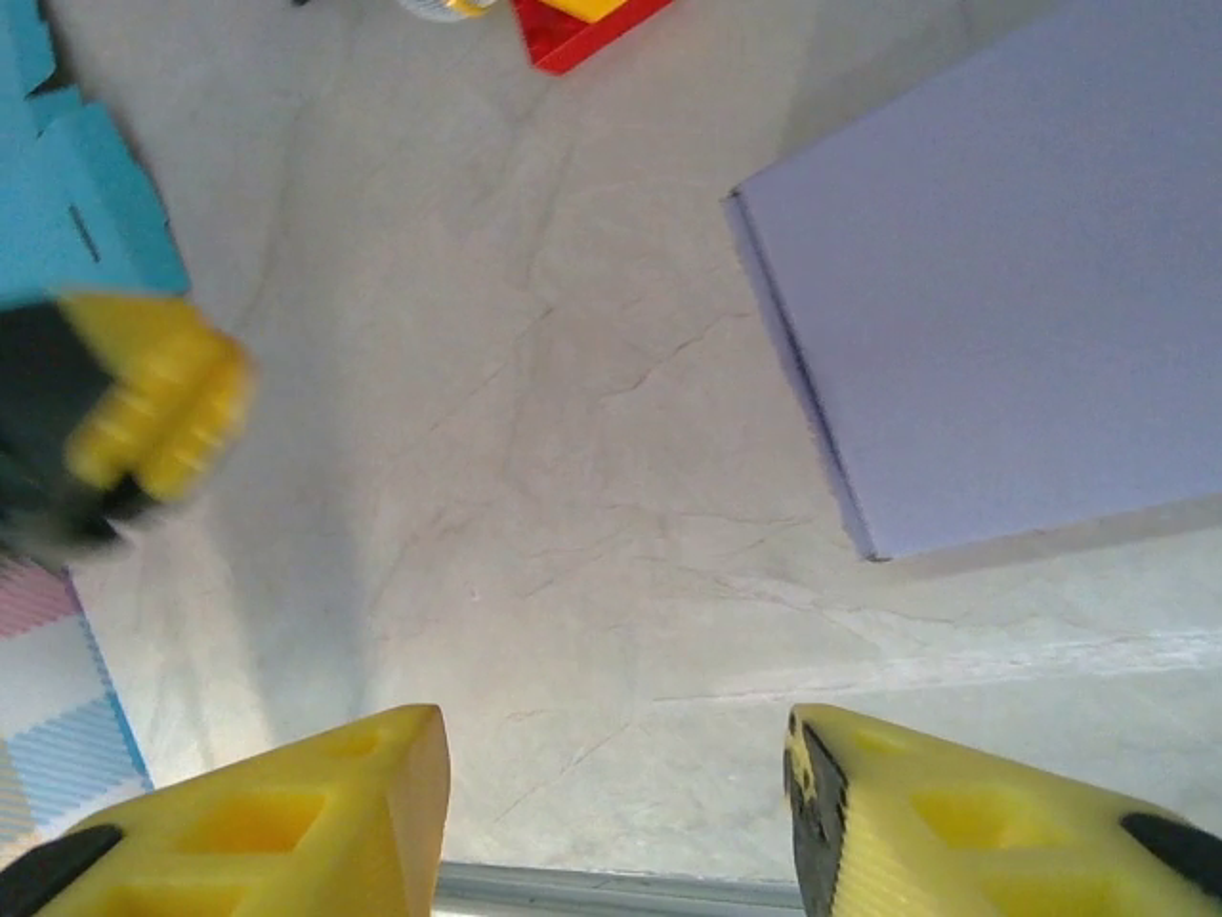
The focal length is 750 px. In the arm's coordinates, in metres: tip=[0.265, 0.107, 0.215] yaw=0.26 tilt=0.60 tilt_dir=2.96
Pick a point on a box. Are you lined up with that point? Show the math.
Box: pixel (986, 268)
Where the gripper would land if lowered straight down: (898, 472)
Error right in the image ~ 0.020 m
Error up in the image ~ 0.062 m
Image right, in the arm's axes = (cos(yaw), sin(yaw)) = (cos(0.26), sin(0.26)) = (0.966, 0.257)
Image up, in the arm's axes = (-sin(yaw), cos(yaw)) = (-0.257, 0.966)
Move = error right * image right + error up * image up = 0.020 * (0.966, 0.257) + 0.062 * (-0.257, 0.966) = (0.003, 0.065) m
Goal = tip + move = (0.265, 0.107) + (0.003, 0.065) = (0.268, 0.172) m
Distance to move = sqrt(0.003**2 + 0.065**2) = 0.065 m
Lined up (within 0.02 m)? 0.065 >= 0.02, so no
